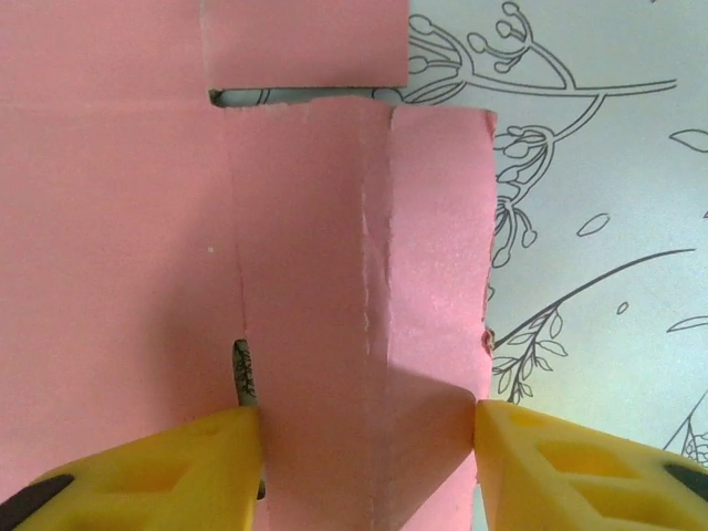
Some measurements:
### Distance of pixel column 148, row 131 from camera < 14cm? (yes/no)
Yes.

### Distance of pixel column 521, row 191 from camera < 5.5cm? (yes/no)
No.

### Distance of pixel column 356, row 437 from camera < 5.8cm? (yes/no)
No.

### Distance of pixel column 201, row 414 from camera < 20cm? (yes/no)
Yes.

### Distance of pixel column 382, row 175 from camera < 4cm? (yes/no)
No.

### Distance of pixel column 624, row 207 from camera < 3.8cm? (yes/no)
No.

